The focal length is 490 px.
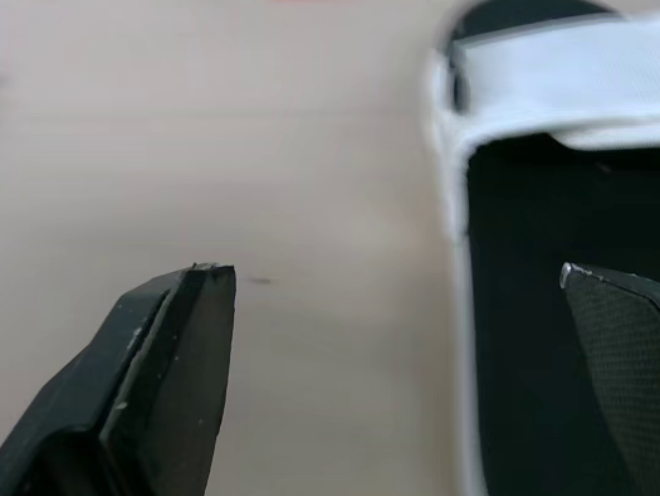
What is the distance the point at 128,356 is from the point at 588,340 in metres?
0.080

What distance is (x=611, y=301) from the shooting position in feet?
0.267

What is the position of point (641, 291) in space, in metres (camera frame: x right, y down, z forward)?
(0.049, 0.007, 0.074)

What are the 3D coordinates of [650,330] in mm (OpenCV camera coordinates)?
(48, 12, 70)

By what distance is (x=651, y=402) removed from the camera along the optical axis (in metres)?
0.072

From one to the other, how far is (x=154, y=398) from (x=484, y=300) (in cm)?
10.2

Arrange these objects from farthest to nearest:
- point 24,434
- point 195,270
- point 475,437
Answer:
point 475,437 > point 195,270 > point 24,434

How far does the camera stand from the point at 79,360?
0.211 ft

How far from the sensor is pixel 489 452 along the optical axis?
114 millimetres

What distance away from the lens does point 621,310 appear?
0.078 m

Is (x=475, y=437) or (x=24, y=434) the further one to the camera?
(x=475, y=437)

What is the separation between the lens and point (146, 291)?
0.077 metres

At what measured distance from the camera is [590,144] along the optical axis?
147mm

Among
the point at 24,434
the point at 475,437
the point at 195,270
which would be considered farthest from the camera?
the point at 475,437

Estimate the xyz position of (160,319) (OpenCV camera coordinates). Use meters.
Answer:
(-0.024, 0.010, 0.070)

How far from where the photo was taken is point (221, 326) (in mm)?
91

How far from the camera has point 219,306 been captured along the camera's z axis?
0.294ft

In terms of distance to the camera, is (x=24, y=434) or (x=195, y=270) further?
(x=195, y=270)

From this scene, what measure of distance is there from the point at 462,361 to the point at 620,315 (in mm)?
70

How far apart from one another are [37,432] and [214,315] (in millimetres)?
33

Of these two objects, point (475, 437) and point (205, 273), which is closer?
point (205, 273)

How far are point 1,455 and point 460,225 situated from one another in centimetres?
12.6
